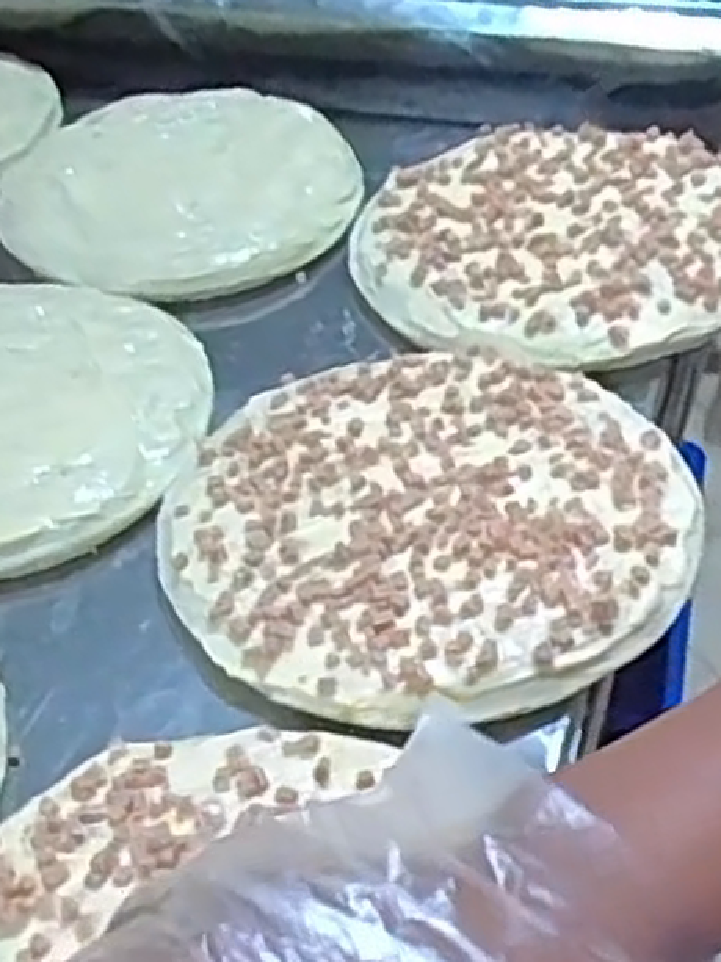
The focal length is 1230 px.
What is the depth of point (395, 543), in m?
0.467
